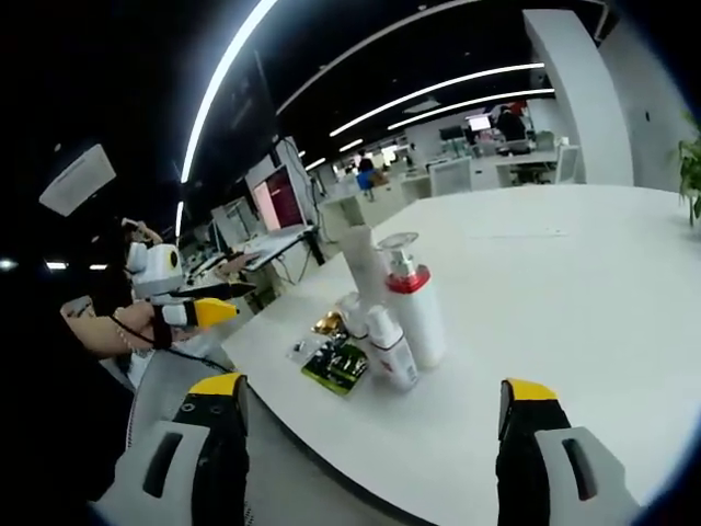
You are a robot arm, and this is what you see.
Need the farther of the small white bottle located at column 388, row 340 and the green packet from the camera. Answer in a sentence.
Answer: Depth comparison of the small white bottle located at column 388, row 340 and the green packet: the farther is the green packet.
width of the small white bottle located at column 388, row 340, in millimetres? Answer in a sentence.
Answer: The span of the small white bottle located at column 388, row 340 from edge to edge is 30 mm.
